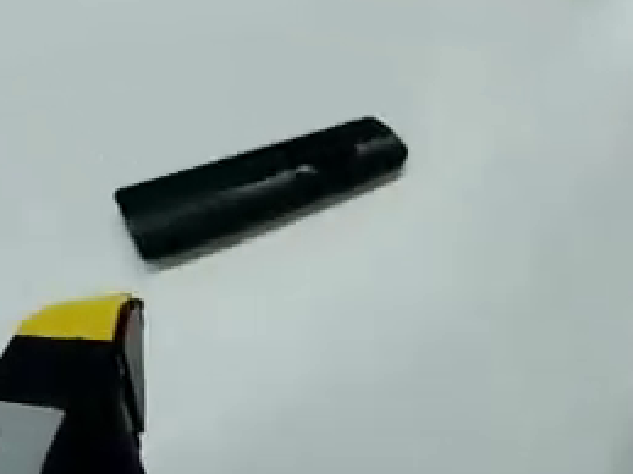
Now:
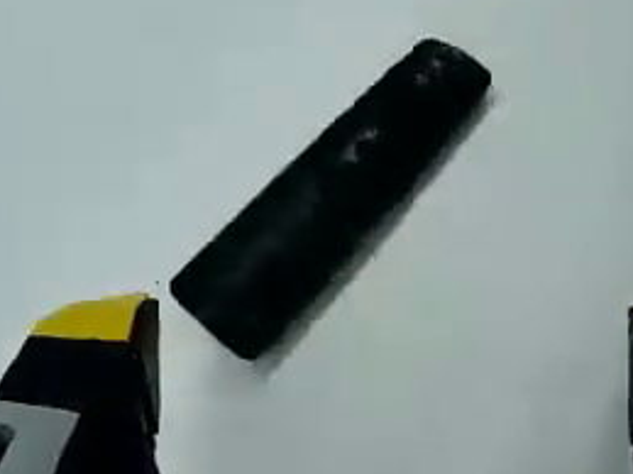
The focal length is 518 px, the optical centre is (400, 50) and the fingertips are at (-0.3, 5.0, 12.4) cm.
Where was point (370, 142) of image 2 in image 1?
[304, 175]
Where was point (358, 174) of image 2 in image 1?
[280, 190]
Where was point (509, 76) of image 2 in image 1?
[430, 166]
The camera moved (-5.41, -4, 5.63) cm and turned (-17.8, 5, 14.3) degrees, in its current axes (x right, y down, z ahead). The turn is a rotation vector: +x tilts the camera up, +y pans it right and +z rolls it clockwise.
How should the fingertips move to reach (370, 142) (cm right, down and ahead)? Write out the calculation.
In image 1: (304, 175)
Lens distortion: small
With the camera's turn undone = (304, 175) rotated by (17.8, -5, -14.3) degrees = (274, 39)
Shift in y = 39 - 142 = -103 px
Pixels from centre = 39 - 50 = -11 px
Depth = (focal length * move down - pixels from centre * move ahead) / shift = (518 * (-4) - (-11) * 5.63) / (-103) = (-2072 - (-61.93)) / (-103) = -2010.07 / (-103) = 19.5 cm
Right of the camera = (x - centre x) * depth / focal length = (370 - 400) * 19.5 / 518 = -1.1 cm
Down from the camera = (y - centre y) * depth / focal length = (142 - 50) * 19.5 / 518 = 3.5 cm
Offset = (right, down, depth) - fingertips = (-1.1, 3.5, 19.5) - (-0.3, 5.0, 12.4) = (-0.8, -1.5, 7.1) cm
Between the fingers? no
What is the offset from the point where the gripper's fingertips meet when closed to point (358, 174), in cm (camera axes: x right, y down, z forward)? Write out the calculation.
In image 1: (280, 190)
Lens distortion: small
With the camera's turn undone = (280, 190) rotated by (17.8, -5, -14.3) degrees = (256, 59)
Shift in y = 59 - 174 = -115 px
Pixels from centre = 59 - 50 = 9 px
Depth = (focal length * move down - pixels from centre * move ahead) / shift = (518 * (-4) - 9 * 5.63) / (-115) = (-2072 - 50.67) / (-115) = -2122.67 / (-115) = 18.5 cm
Right of the camera = (x - centre x) * depth / focal length = (358 - 400) * 18.5 / 518 = -1.5 cm
Down from the camera = (y - centre y) * depth / focal length = (174 - 50) * 18.5 / 518 = 4.4 cm
Offset = (right, down, depth) - fingertips = (-1.5, 4.4, 18.5) - (-0.3, 5.0, 12.4) = (-1.2, -0.6, 6.1) cm
Between the fingers? no
